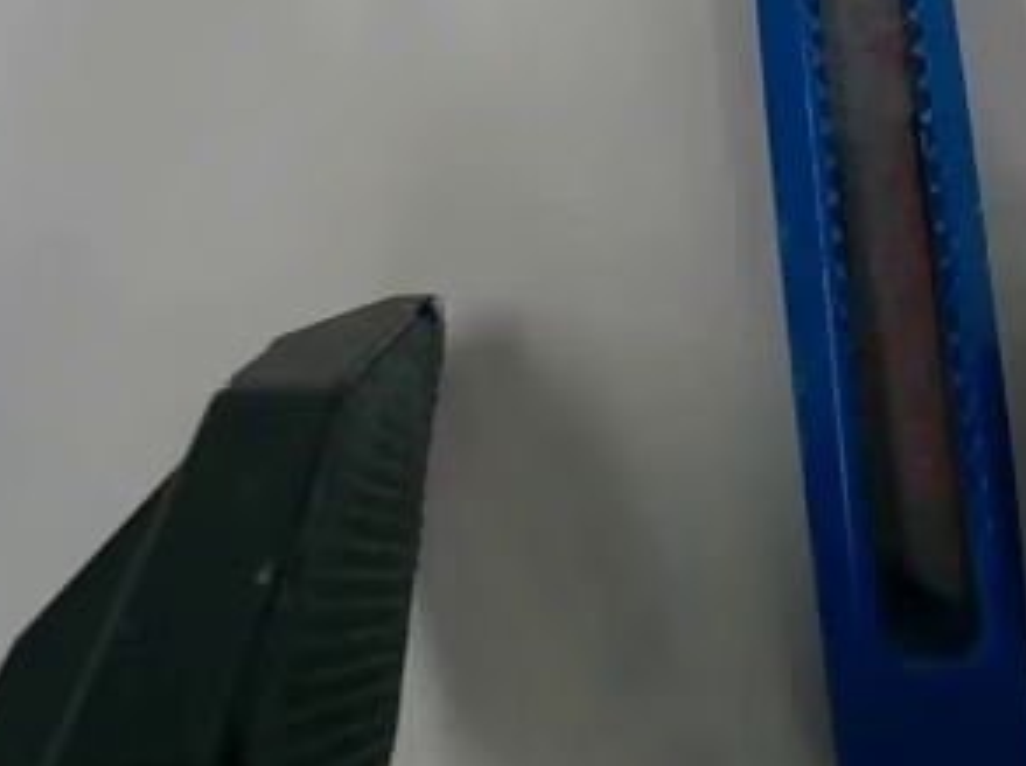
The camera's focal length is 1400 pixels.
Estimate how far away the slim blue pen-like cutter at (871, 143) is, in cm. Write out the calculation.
Real span ≈ 1.4 cm
Edges: (772, 155), (967, 132)
Span in the image = √((967 − 772)² + (155 − 132)²) = 196 px
Depth = focal length × real span / span in the image = 1400 × 1.4 / 196 = 10.0 cm
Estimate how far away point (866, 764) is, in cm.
9.3
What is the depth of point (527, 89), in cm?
11.0
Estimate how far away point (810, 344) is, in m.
0.099
